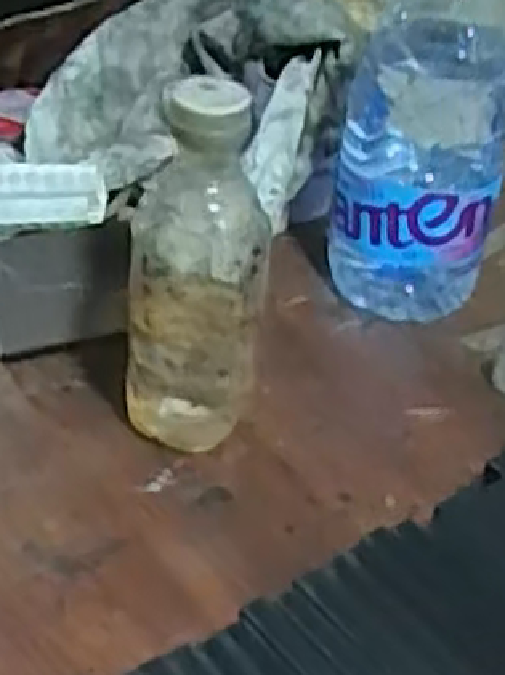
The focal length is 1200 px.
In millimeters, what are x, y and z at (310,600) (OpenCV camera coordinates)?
(27, 123, 556)

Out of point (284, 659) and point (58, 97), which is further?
point (58, 97)

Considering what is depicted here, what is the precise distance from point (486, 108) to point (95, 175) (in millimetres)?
240

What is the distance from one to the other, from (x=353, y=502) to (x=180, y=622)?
12.1 centimetres

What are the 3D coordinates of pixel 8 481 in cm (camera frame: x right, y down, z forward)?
(-13.6, 8.1, 65.9)

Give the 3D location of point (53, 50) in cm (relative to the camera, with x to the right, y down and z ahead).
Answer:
(-14.6, -21.0, 89.0)

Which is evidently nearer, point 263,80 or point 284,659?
point 284,659

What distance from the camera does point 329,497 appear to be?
659mm

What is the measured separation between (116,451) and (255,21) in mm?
302

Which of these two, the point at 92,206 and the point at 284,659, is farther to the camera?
the point at 92,206

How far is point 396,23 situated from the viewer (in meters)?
0.71

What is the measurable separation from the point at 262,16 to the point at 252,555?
359mm

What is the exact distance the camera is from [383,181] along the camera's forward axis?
75.5 centimetres

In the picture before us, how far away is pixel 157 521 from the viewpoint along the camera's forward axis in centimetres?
64.7

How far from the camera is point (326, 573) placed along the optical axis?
569mm

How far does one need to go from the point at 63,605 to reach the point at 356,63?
37.1 cm

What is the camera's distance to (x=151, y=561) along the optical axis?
625mm

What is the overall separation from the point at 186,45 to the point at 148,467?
316 mm

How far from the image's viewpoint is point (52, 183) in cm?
75.5

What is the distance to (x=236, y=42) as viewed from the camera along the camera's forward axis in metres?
0.81

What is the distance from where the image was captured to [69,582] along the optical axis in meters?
0.61
